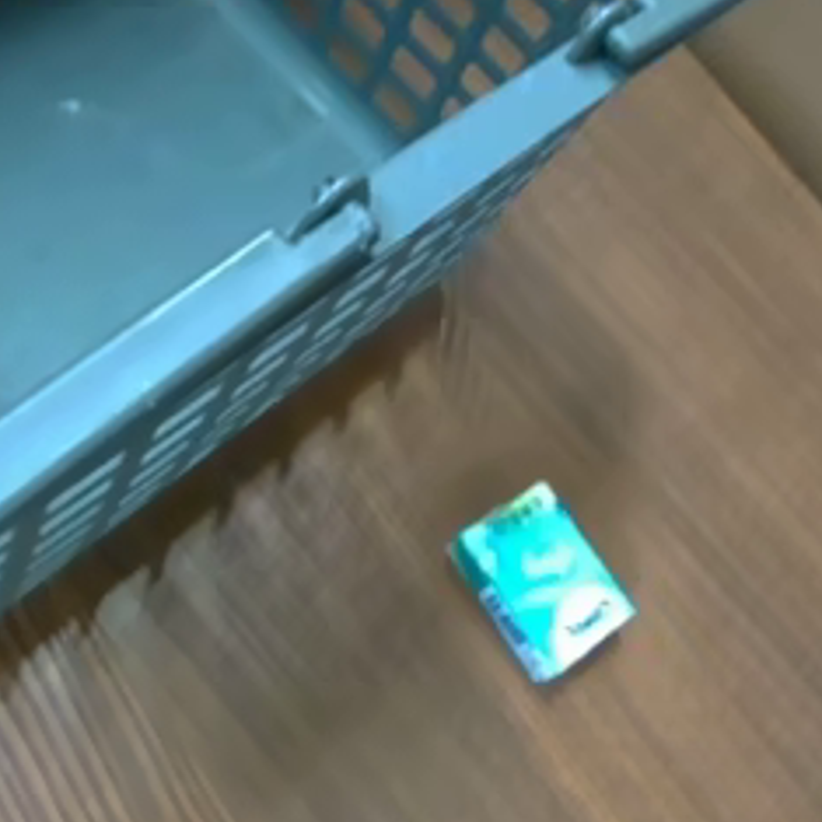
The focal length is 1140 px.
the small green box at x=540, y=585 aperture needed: 5.5 cm
